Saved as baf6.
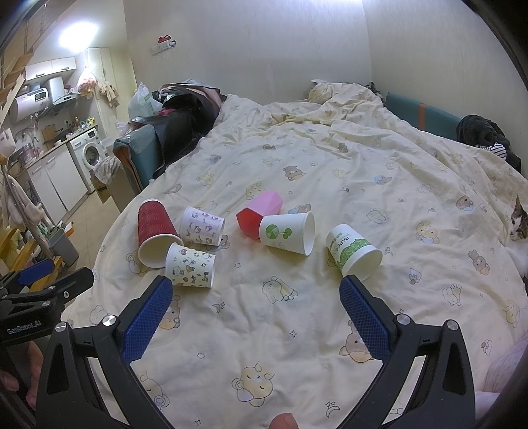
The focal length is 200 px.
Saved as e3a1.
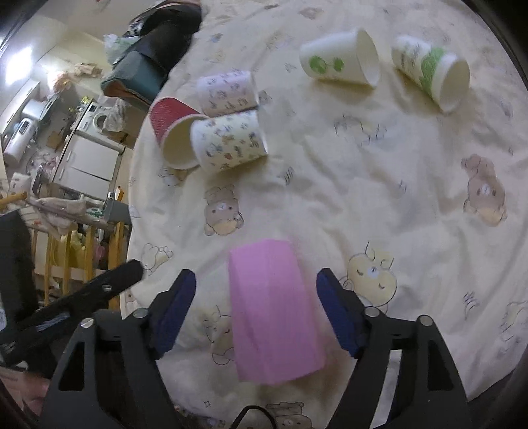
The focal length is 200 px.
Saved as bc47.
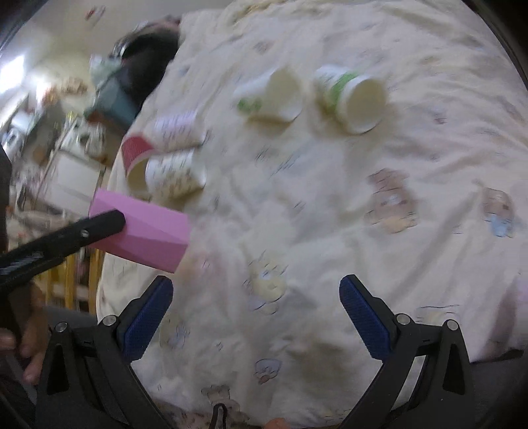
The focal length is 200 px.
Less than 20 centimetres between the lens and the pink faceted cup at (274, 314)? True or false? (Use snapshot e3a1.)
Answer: True.
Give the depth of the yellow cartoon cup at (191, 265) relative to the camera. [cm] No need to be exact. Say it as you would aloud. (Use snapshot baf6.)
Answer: Twenty-eight centimetres.
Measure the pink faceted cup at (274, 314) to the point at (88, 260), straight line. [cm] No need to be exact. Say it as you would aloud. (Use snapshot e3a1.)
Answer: One hundred sixty-eight centimetres.
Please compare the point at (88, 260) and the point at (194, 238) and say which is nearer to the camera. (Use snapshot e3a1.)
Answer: The point at (194, 238).
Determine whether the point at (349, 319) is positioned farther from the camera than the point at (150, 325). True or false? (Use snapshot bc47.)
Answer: True.
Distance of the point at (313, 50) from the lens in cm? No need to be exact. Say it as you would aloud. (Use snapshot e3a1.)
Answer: Sixteen centimetres.
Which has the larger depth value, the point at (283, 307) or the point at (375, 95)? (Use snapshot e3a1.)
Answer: The point at (375, 95).
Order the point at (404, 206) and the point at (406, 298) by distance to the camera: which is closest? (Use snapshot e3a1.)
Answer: The point at (406, 298).
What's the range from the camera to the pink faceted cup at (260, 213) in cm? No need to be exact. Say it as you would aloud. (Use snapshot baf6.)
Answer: Thirty-six centimetres.
